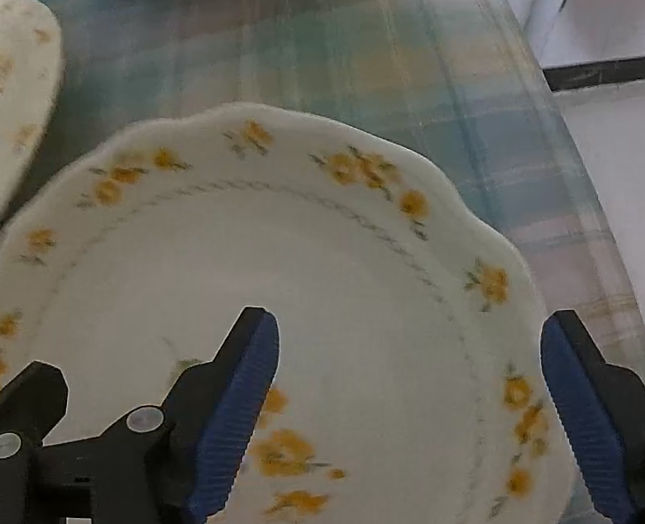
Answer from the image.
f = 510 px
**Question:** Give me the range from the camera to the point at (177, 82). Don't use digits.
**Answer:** Nine inches

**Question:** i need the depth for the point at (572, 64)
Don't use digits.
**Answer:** Thirty-seven inches

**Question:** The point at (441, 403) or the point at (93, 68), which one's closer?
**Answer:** The point at (441, 403)

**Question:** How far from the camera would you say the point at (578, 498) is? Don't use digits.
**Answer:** Six inches

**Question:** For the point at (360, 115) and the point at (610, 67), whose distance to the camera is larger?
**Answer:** The point at (610, 67)

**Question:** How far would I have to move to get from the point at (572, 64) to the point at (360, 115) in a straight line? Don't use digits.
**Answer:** Thirty-seven inches

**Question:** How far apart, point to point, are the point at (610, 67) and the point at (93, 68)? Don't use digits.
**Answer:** Forty-two inches

